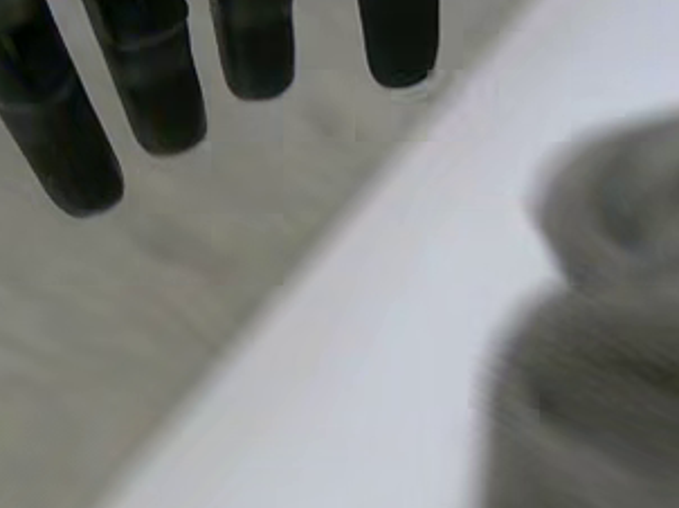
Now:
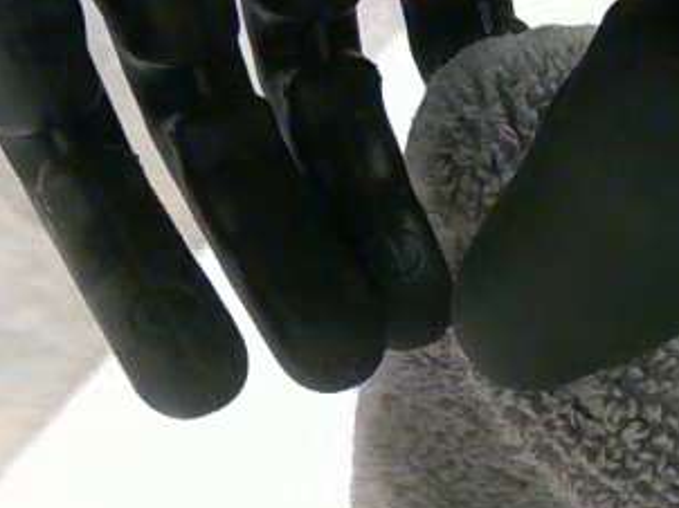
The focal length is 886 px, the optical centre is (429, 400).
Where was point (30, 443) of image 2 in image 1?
[143, 454]
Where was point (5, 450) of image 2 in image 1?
[121, 460]
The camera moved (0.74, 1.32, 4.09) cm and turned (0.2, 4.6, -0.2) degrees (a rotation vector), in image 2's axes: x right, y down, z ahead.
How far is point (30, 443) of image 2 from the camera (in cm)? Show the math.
In image 1: (143, 454)
Lens distortion: small
Corrected for the turn = (143, 454) rotated by (-0.2, -4.6, 0.2) degrees = (62, 458)
Shift in x = 62 - 30 = 32 px
Pixels from centre = 62 - 429 = -367 px
Depth = (focal length * move right - pixels from centre * move ahead) / shift = (886 * 0.74 - (-367) * 4.09) / 32 = (655.64 - (-1501.03)) / 32 = 2156.67 / 32 = 67.4 cm
